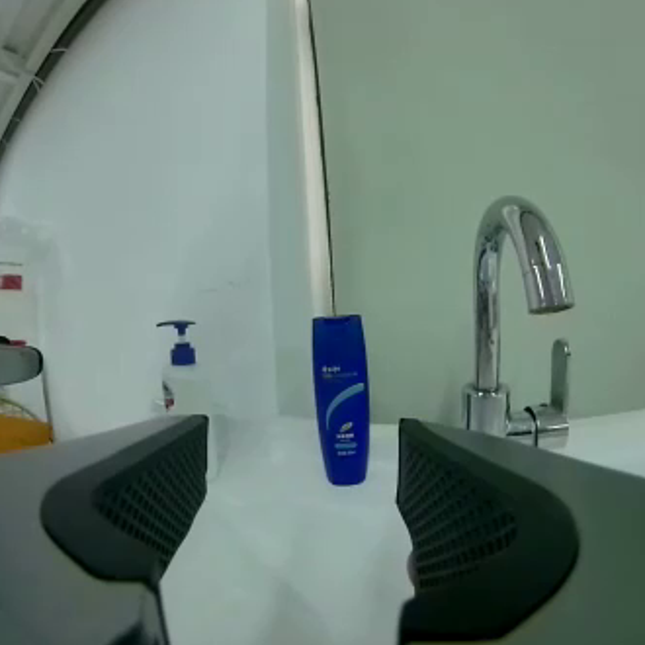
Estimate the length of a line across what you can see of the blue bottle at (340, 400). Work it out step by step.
Real size ≈ 5.2 cm
Edges: (315, 400), (368, 400)
Size in the image = 368 − 315 = 53 px
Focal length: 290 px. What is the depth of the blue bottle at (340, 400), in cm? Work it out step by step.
Depth = focal length × real size / size in the image = 290 × 5.2 / 53 = 28.5 cm
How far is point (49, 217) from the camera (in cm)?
92.1
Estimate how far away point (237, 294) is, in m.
0.44
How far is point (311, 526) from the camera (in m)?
0.23
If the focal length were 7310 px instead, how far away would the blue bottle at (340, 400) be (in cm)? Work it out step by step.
Depth = focal length × real size / size in the image = 7310 × 5.2 / 53 = 717.2 cm
